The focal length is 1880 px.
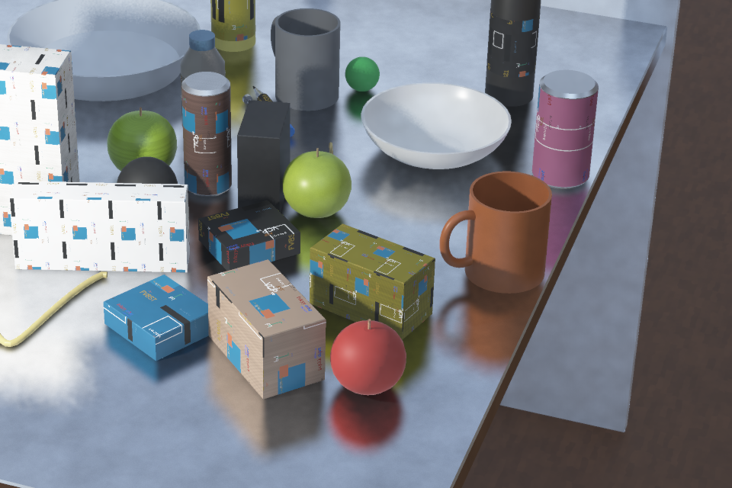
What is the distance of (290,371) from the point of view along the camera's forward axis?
1784 millimetres

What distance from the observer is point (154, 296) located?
1878 millimetres

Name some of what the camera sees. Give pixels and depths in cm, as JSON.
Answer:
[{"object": "box", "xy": [100, 226], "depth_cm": 193.5}]

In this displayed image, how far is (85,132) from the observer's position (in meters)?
2.217

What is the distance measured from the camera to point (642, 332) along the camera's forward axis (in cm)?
309.4

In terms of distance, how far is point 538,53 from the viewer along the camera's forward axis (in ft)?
7.954

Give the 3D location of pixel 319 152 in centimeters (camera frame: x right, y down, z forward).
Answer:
(-5.1, -10.0, 205.0)

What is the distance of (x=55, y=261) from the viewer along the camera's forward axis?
6.423 ft

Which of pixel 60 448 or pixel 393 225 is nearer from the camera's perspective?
pixel 60 448

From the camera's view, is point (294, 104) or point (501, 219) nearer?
point (501, 219)

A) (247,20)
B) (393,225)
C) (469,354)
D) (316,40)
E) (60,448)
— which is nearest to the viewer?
(60,448)

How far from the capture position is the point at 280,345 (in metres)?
1.761

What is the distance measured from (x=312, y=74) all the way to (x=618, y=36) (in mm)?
461

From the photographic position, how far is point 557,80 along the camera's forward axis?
2.095 metres

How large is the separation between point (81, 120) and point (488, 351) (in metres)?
0.651

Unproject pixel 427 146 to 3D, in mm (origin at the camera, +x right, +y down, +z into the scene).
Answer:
(72, -115, 2202)

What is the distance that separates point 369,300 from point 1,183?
423 millimetres

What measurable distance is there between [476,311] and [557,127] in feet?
0.917
